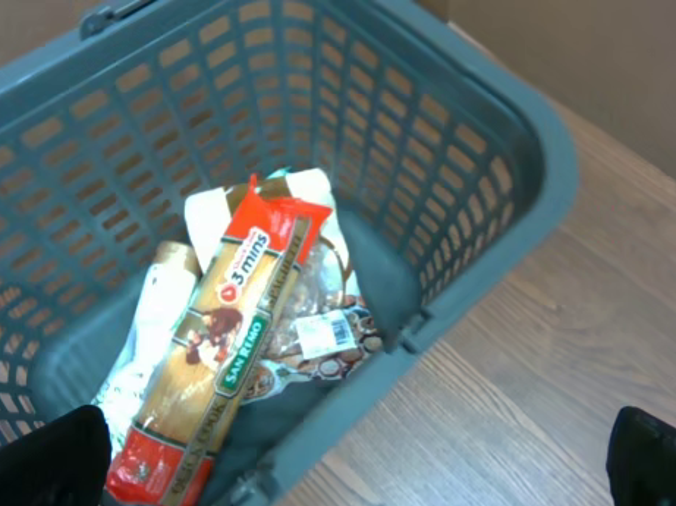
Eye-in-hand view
fingertip aim correction toward the long packet seen at column 160, row 470 (meters): 0.15 to the left, then 0.24 down
